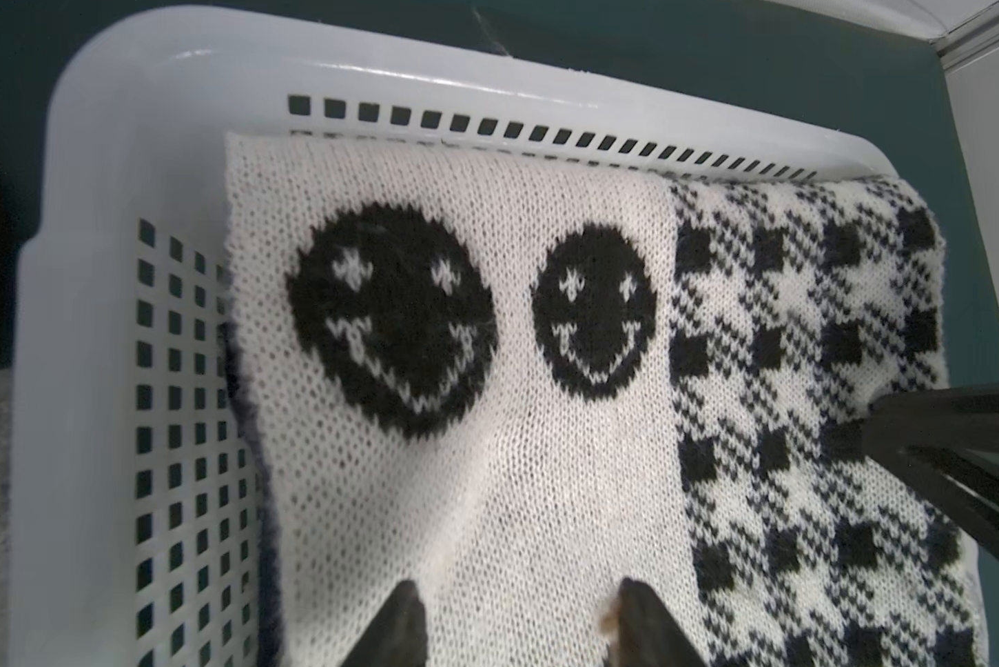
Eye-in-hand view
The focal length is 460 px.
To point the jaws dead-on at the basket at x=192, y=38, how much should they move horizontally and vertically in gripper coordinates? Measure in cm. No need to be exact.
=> left by 9 / up by 10
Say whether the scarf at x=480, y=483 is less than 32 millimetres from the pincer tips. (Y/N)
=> N
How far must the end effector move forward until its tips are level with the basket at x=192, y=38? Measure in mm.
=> 83
